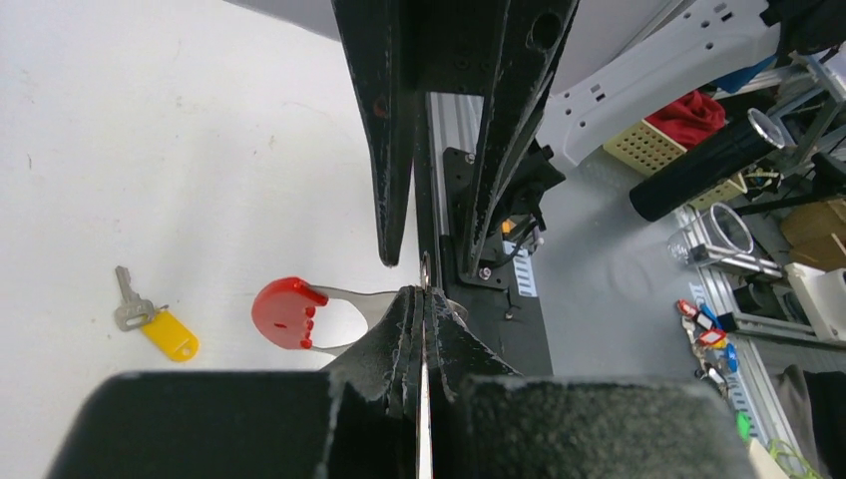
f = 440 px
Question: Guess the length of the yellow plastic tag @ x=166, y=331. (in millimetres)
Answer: It measures roughly 42 mm.

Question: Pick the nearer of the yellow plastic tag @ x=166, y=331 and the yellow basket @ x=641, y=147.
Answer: The yellow plastic tag sits closer.

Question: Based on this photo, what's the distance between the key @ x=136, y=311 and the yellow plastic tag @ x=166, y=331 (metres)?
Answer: ~0.027 m

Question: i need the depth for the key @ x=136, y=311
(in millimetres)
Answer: Around 329 mm.

